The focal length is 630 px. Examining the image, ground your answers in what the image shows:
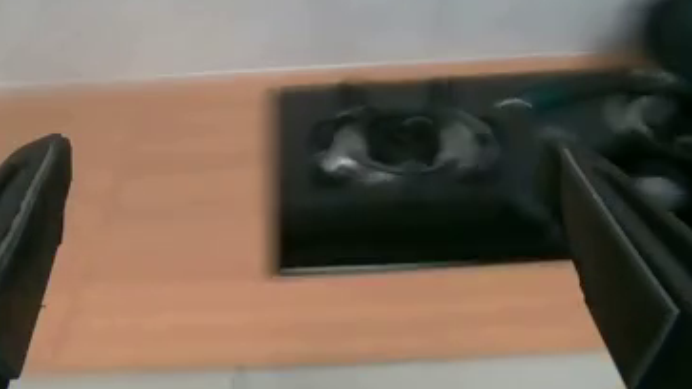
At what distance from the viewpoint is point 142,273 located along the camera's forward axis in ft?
1.922

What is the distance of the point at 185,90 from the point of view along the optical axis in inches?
35.86

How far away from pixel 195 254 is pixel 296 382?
15.8cm

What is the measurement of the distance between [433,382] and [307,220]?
0.204m

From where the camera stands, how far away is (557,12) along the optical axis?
1.051 meters

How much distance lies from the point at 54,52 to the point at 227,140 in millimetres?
385

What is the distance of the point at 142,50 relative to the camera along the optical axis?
3.163 feet

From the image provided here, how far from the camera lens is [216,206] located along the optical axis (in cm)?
67.5

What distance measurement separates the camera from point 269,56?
1007 mm

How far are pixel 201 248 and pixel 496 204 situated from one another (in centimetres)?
31.8

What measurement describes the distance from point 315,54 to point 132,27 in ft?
0.977

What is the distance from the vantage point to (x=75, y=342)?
51.9 centimetres

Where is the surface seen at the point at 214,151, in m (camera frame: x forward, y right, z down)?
(0.768, -0.166, -0.054)

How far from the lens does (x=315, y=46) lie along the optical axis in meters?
1.012

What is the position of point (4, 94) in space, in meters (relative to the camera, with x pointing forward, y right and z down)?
(0.923, -0.542, -0.159)

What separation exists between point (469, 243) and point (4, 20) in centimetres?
76.6

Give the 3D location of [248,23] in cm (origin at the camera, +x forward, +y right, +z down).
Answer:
(96.8, -15.4, -27.1)

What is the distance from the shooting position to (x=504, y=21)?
1.043m
